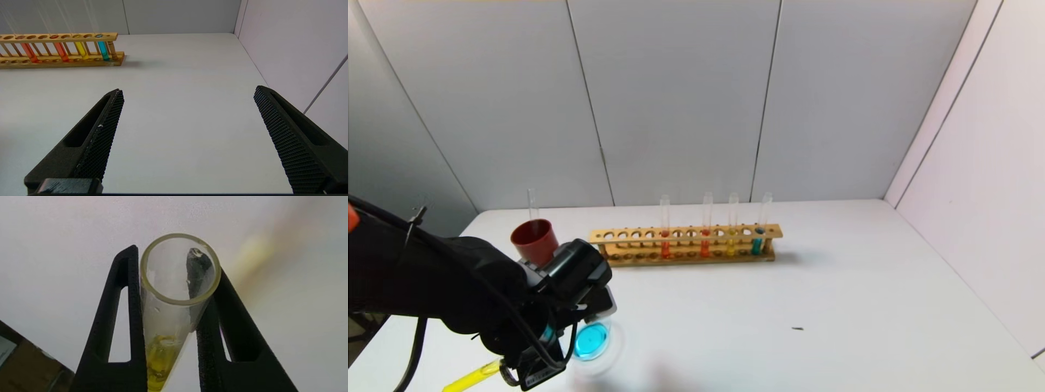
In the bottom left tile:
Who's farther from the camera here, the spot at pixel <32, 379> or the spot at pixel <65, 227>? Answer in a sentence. From the camera's viewpoint, the farther of the spot at pixel <32, 379> and the spot at pixel <65, 227> is the spot at pixel <32, 379>.
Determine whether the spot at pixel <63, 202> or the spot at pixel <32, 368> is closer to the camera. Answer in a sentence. Of the two, the spot at pixel <63, 202> and the spot at pixel <32, 368>, the one nearest the camera is the spot at pixel <63, 202>.
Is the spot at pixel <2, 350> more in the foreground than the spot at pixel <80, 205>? no
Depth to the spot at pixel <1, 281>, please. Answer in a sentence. In camera coordinates, the spot at pixel <1, 281> has a depth of 35.2 centimetres.
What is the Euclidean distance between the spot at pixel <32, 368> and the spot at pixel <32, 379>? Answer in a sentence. The spot at pixel <32, 379> lies at a distance from the spot at pixel <32, 368> of about 7.5 centimetres.
